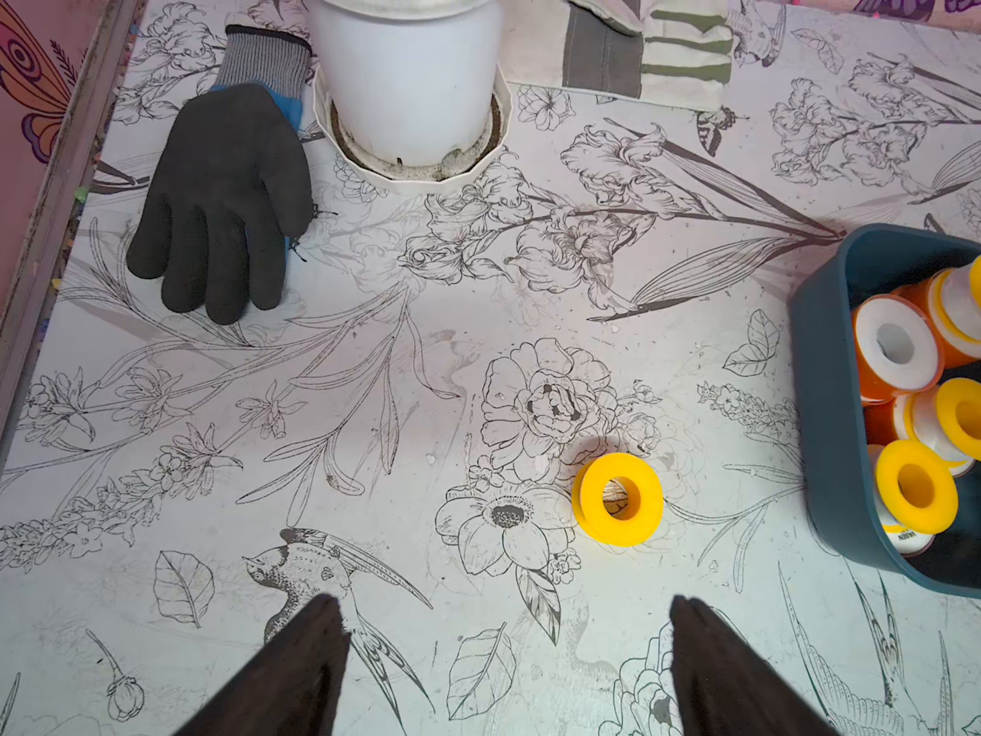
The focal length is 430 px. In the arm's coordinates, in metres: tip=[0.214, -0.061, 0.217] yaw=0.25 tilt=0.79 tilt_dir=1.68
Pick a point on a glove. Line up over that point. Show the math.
Glove: at (229, 198)
Where the gripper would land: (469, 557)
Error right in the image ~ -0.183 m
Error up in the image ~ 0.234 m
Image right, in the arm's axes = (cos(yaw), sin(yaw)) = (cos(0.25), sin(0.25)) = (0.969, 0.247)
Image up, in the arm's axes = (-sin(yaw), cos(yaw)) = (-0.247, 0.969)
Move = error right * image right + error up * image up = -0.183 * (0.969, 0.247) + 0.234 * (-0.247, 0.969) = (-0.235, 0.182) m
Goal = tip + move = (0.214, -0.061) + (-0.235, 0.182) = (-0.021, 0.121) m
Distance to move = sqrt((-0.235)**2 + 0.182**2) = 0.297 m
Already lined up (within 0.02 m)? 0.297 >= 0.02, so no
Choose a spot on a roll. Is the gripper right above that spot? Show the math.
Roll: at (896, 343)
Where the gripper would land: (469, 557)
Error right in the image ~ 0.314 m
Error up in the image ~ 0.141 m
Image right, in the arm's axes = (cos(yaw), sin(yaw)) = (cos(0.25), sin(0.25)) = (0.969, 0.247)
Image up, in the arm's axes = (-sin(yaw), cos(yaw)) = (-0.247, 0.969)
Move = error right * image right + error up * image up = 0.314 * (0.969, 0.247) + 0.141 * (-0.247, 0.969) = (0.269, 0.214) m
Goal = tip + move = (0.214, -0.061) + (0.269, 0.214) = (0.483, 0.153) m
Distance to move = sqrt(0.269**2 + 0.214**2) = 0.344 m
Lined up (within 0.02 m)? 0.344 >= 0.02, so no
